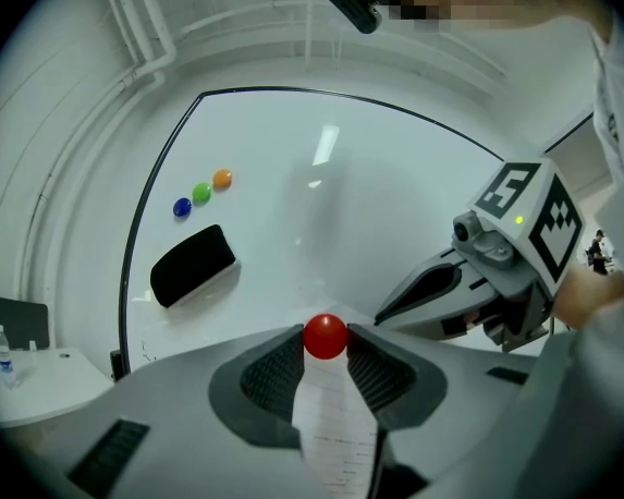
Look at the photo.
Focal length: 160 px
**Judging from the image, how far is the magnet @ column 326, row 337 from the point at column 412, row 265?**
About 16.9 cm

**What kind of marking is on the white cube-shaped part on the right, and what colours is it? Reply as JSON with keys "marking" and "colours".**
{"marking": "square, blocky fiducial-style patterns", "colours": ["black", "white"]}

**Can you tell how far the point at column 340, row 381 is from the camera?**
About 16.4 cm

**Tell me if the magnet @ column 326, row 337 is beyond 7 cm from the camera. Write 1 for yes and 0 for no.**
1

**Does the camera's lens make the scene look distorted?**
Yes, it gives a wide fisheye view that makes straight edges look curved and leaves the corners dark.

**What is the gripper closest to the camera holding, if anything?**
It is holding a small, round, shiny red object between its two fingertips.

